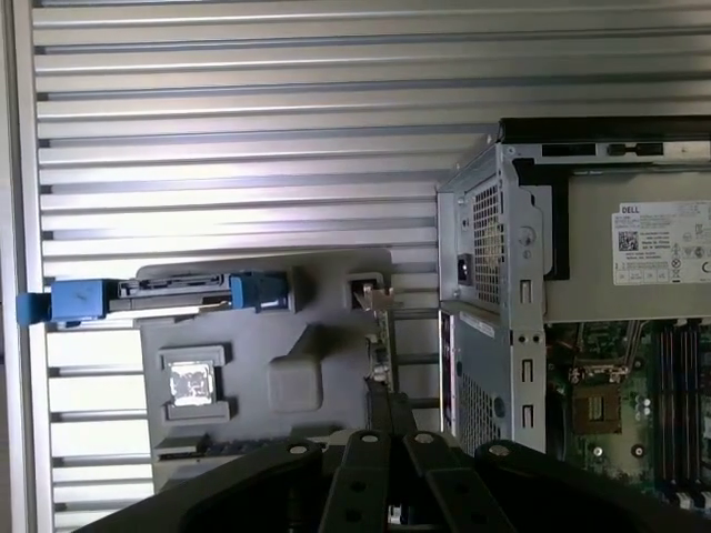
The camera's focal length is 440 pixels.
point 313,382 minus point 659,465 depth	-0.13 m
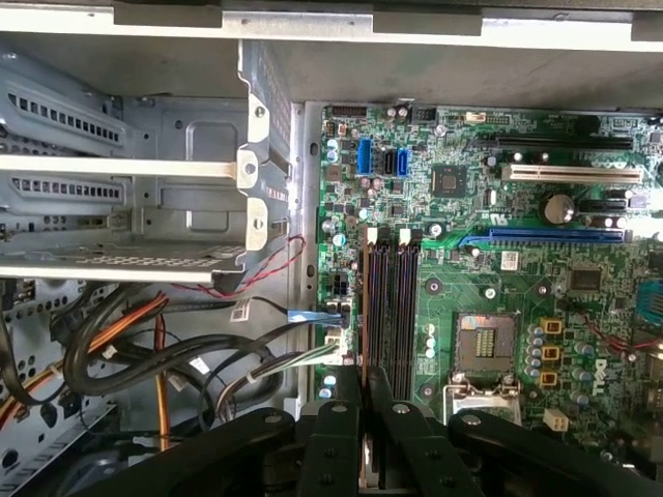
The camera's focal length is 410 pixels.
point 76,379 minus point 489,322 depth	-0.10 m
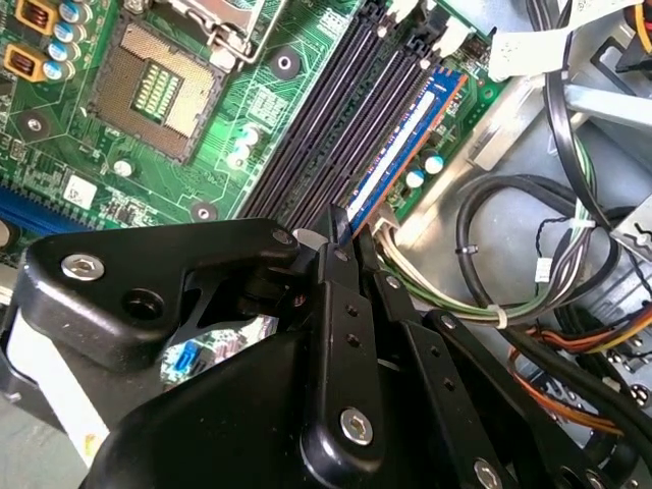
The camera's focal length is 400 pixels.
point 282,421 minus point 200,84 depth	-0.09 m
